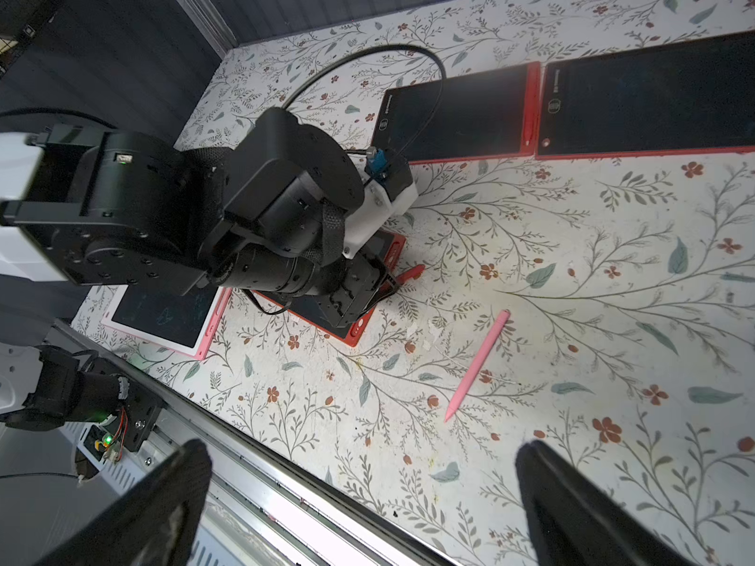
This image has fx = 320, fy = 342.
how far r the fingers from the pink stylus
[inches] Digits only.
9.8
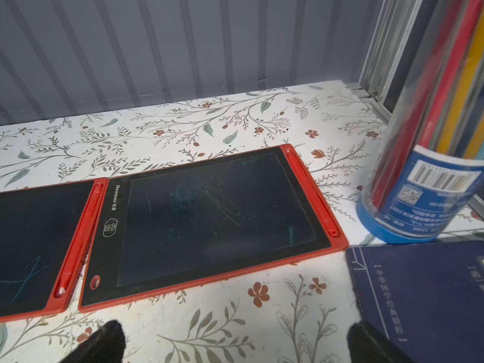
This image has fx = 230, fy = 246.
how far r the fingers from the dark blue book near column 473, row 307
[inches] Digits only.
6.2
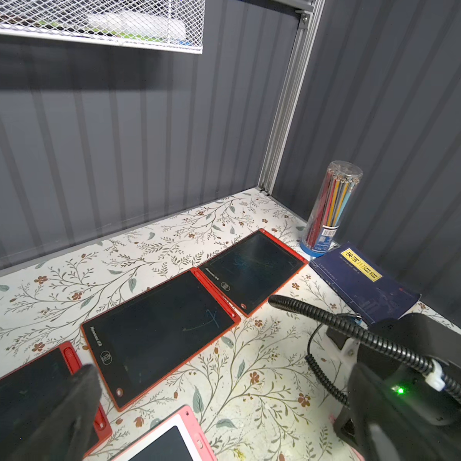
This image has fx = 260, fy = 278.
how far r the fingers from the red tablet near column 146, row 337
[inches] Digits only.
13.5
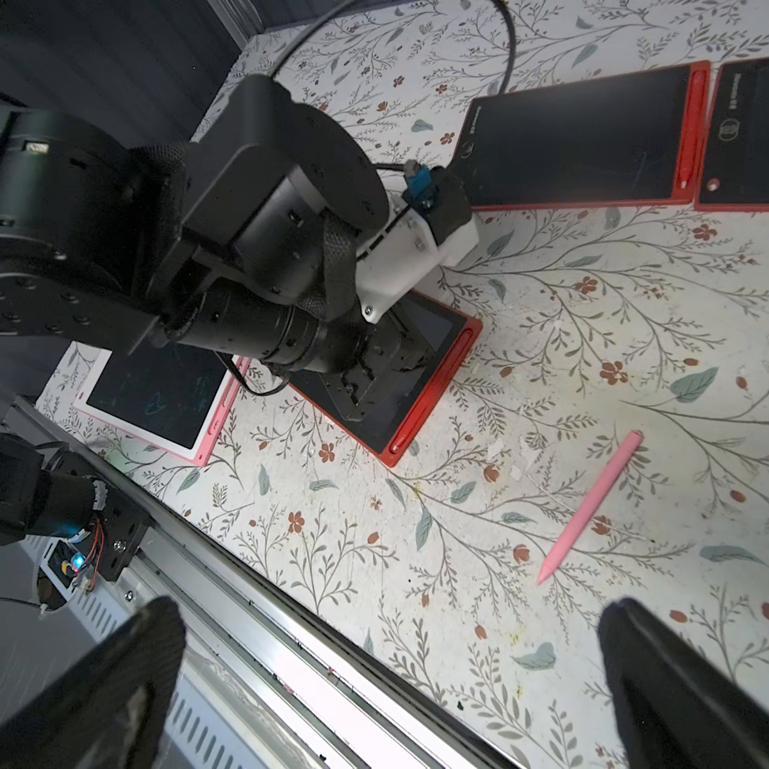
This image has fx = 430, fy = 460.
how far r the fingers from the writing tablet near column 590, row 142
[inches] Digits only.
16.8
